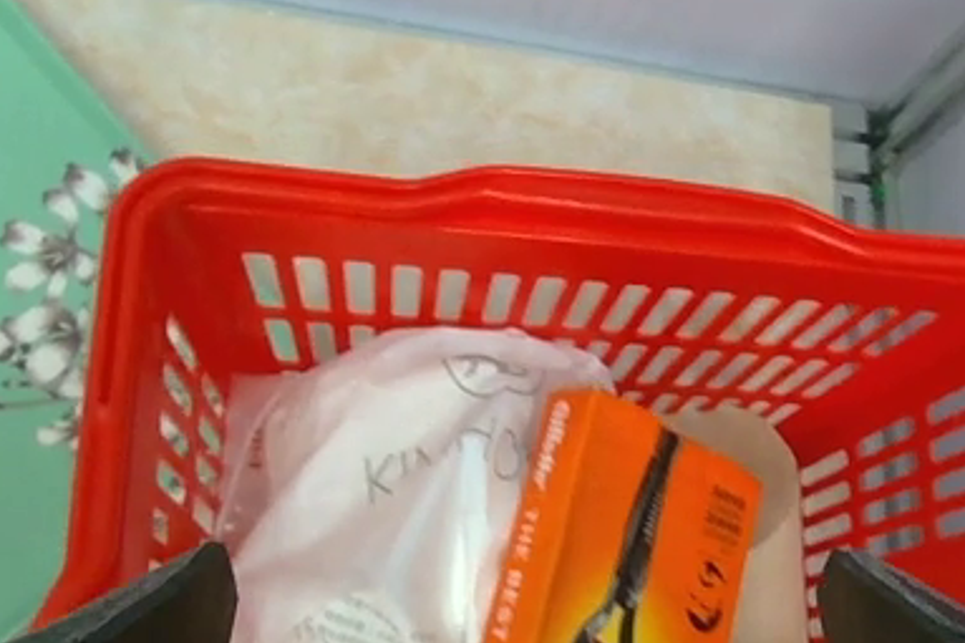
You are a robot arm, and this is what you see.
**Question:** How should the gripper move laterally to back off from the white plastic bag seen at (376, 528): to the right or to the left?
**Answer:** Right

**Question:** Horizontally in the photo, is the path from the red basket seen at (603, 238) to the white plastic bag seen at (376, 528) to the right or to the left?
**Answer:** Left

**Question:** To bring the white plastic bag seen at (376, 528) over to the red basket seen at (603, 238), does the robot need to move it down or up in the image?
**Answer:** Up

